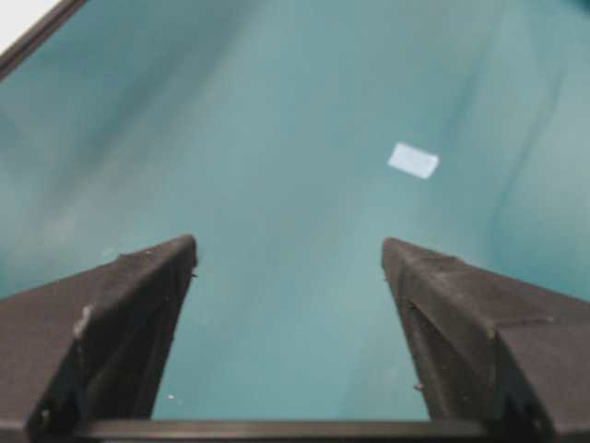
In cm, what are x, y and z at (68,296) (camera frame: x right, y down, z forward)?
(-3.4, 1.0, 9.1)

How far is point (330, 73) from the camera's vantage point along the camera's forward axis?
1.250ft

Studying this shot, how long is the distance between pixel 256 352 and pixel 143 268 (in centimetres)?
18.3

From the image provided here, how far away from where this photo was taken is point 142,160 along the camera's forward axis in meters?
0.32

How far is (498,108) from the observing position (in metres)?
0.40

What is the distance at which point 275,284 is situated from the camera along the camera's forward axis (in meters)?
0.30

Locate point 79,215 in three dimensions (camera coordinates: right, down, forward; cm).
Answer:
(-10.5, -0.7, 29.8)

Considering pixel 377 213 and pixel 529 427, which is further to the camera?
pixel 377 213

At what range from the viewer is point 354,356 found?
11.70 inches

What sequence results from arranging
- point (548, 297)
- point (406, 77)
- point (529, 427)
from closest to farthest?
point (529, 427)
point (548, 297)
point (406, 77)

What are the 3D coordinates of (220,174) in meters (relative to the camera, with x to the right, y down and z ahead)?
(-0.039, -0.030, 0.328)

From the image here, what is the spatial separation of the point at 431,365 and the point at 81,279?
69 millimetres

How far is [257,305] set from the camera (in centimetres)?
29.8

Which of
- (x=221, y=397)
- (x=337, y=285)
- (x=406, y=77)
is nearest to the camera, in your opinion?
(x=221, y=397)

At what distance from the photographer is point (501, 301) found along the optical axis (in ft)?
0.30

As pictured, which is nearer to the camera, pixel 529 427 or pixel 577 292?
pixel 529 427

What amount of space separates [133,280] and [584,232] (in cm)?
33.5

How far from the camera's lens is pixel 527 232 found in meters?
0.36

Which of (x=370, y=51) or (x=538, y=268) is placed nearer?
(x=538, y=268)

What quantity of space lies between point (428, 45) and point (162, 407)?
0.30m

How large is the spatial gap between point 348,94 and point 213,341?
0.592ft

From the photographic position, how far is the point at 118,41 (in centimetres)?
35.3
